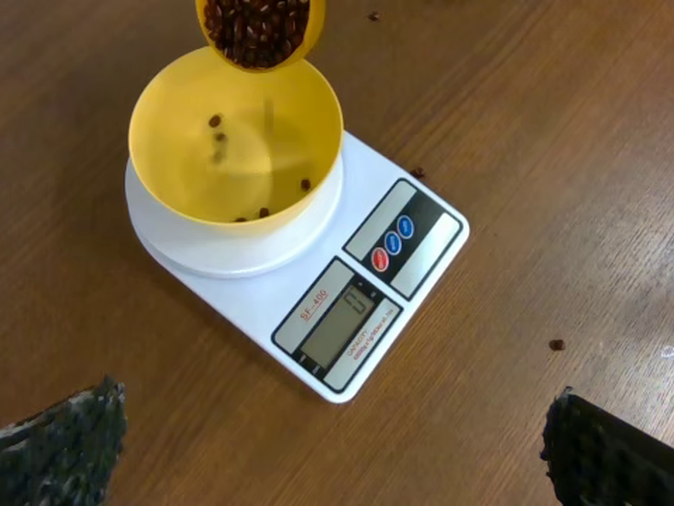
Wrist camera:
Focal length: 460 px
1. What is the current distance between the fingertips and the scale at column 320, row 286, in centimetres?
19.6
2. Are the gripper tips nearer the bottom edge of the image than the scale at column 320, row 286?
yes
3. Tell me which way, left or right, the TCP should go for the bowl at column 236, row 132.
left
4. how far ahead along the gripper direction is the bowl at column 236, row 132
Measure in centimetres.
23.7
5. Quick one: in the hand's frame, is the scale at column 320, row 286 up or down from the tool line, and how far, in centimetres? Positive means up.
-7.4
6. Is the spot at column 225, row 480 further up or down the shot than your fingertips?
down
